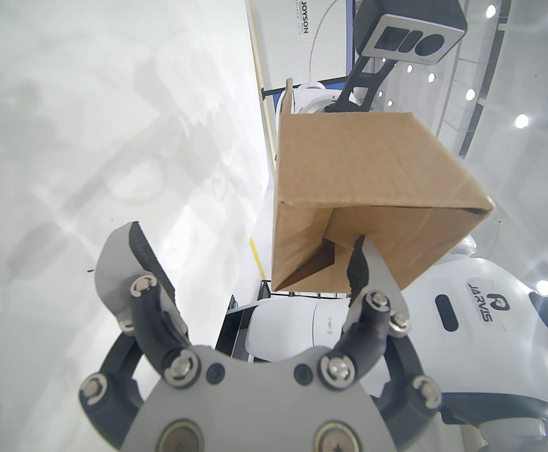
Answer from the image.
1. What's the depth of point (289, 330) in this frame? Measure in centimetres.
It's roughly 50.1 cm from the lens.
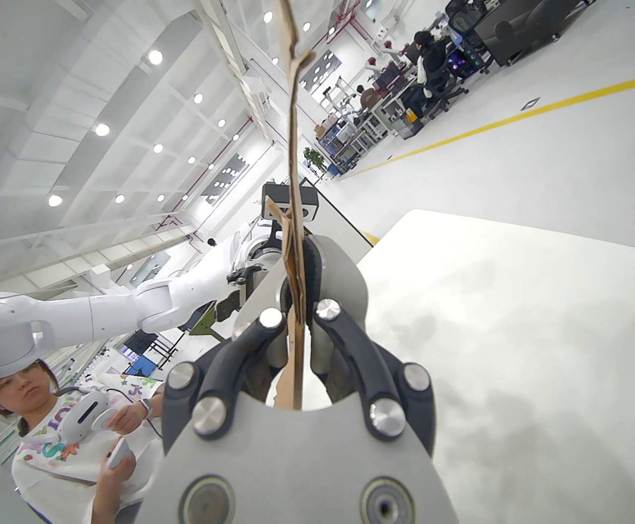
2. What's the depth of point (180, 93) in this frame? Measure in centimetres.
It's roughly 427.7 cm from the lens.
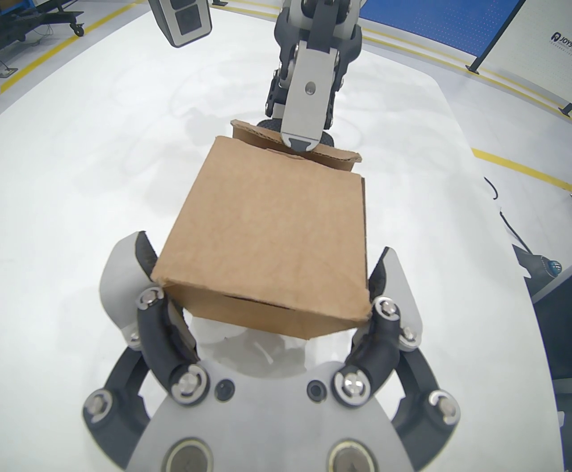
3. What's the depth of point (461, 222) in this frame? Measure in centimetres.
It's roughly 23.2 cm from the lens.
